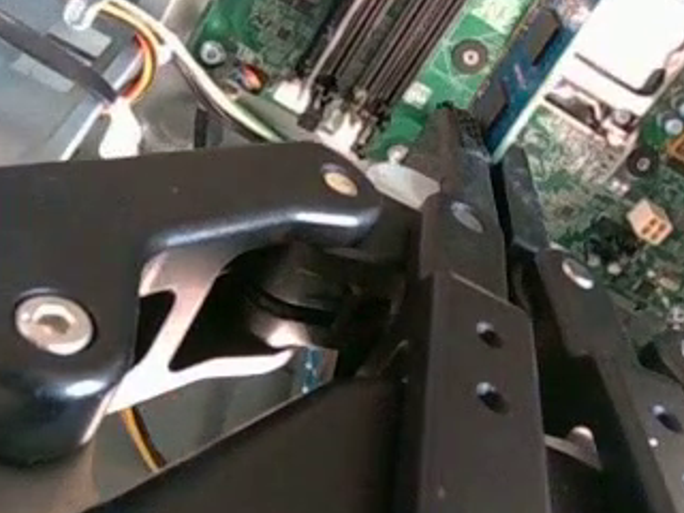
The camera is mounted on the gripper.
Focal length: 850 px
> How much more depth does the surface at <516, 107> have than the surface at <400, 345>? No need to be exact. Tell me briefly.
The surface at <516, 107> is farther by 2 inches.
> How much more depth does the surface at <413, 13> have than the surface at <424, 236>? No need to be exact. Tell me briefly.
The surface at <413, 13> is farther by 6 inches.
> Estimate depth: the surface at <661, 366>. No need to be exact. Tell me briefly.
About 5 inches from the camera.
> In the actual world, the surface at <413, 13> is how far from the surface at <516, 107>? No need to be exact. Tell me briefly.
approx 5 inches
> depth of the surface at <80, 422>
No need to be exact. Tell me briefly.
Approximately 3 inches.
> Could you tell me how far apart the surface at <80, 422> and the surface at <24, 212> really are? No need to be exact. Tell me briefly.
Straight line: 1 inch.
